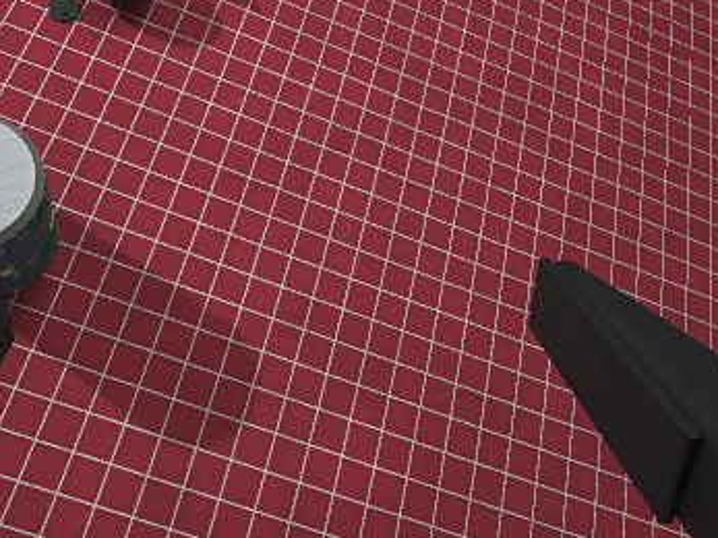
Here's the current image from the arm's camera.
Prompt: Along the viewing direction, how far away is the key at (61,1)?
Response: 0.418 m

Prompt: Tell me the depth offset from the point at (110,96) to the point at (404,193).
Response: 0.070 m

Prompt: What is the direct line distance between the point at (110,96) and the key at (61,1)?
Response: 0.085 m

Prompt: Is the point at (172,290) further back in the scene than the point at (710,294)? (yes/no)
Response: no

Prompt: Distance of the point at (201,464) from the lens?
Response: 0.391 m

